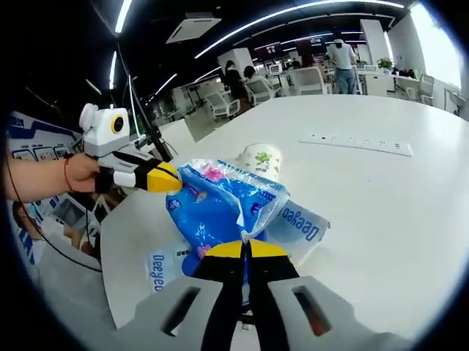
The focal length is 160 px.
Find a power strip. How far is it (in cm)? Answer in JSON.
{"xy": [357, 142], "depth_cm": 27.5}
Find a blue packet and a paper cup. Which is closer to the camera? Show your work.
Blue packet: at (220, 205), depth ≈ 15.0 cm
Paper cup: at (262, 159), depth ≈ 24.0 cm
Compare the depths: 15.0 < 24.0
Closer to the camera: blue packet
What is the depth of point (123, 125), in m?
0.183
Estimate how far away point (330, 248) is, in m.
0.141
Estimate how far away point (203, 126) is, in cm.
410.2
